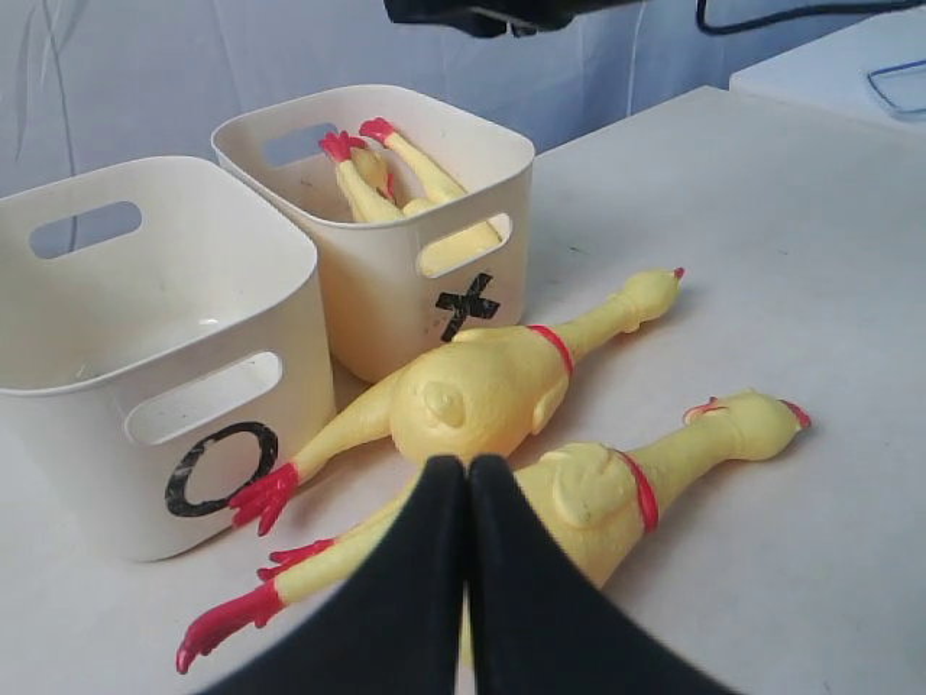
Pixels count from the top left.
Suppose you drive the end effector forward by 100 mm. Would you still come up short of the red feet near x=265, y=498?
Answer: yes
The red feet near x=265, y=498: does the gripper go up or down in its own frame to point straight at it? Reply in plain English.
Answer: It's down in the gripper's frame.
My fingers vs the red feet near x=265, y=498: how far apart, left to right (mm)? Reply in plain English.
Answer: 113 mm left, approximately.
